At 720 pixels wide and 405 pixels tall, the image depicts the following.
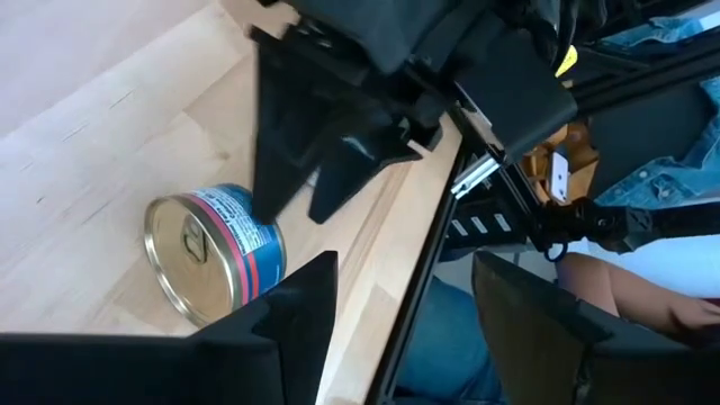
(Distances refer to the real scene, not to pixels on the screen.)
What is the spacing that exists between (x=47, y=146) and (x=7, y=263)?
0.219 feet

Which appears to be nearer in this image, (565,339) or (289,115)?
(565,339)

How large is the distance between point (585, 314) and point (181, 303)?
9.10 inches

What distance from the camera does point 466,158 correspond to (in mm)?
547

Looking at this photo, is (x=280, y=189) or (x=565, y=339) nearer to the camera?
(x=565, y=339)

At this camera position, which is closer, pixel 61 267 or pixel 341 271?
pixel 61 267

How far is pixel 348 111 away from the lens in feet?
0.433

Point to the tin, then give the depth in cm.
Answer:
(214, 250), 18.6 cm

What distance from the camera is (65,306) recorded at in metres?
0.201

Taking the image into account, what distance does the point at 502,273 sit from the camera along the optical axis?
85 mm

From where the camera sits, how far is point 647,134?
102.4 centimetres

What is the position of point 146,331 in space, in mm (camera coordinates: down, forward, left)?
(78, 226, 135)

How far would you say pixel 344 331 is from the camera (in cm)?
33.3

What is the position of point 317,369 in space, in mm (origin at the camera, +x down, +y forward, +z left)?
(37, 82, 10)

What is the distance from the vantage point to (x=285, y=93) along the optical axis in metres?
0.142

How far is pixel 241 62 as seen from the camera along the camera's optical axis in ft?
1.003

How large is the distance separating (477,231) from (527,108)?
590 millimetres

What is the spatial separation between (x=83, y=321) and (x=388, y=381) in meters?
0.258
